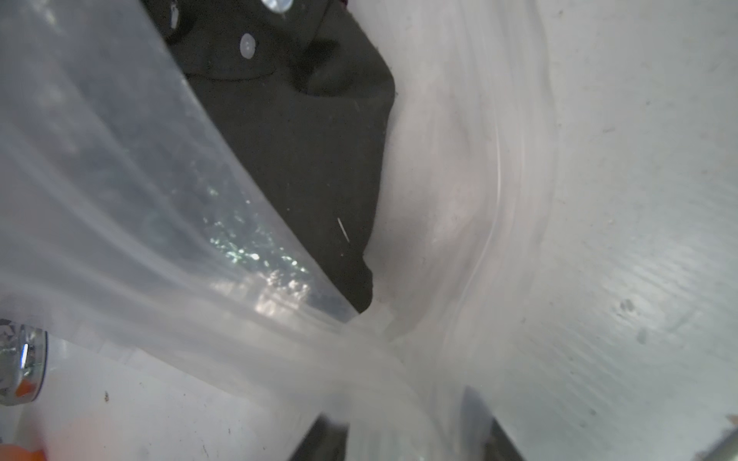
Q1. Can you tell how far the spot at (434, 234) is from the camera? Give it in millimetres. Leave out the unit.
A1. 122

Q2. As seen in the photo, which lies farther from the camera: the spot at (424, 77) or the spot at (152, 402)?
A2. spot at (152, 402)

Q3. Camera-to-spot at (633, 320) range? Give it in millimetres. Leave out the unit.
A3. 90

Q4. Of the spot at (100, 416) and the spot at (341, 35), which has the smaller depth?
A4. spot at (341, 35)

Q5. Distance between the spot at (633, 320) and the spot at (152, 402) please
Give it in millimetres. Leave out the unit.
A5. 347

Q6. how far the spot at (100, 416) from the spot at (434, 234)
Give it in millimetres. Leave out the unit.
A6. 405

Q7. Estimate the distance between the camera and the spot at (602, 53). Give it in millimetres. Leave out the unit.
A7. 97

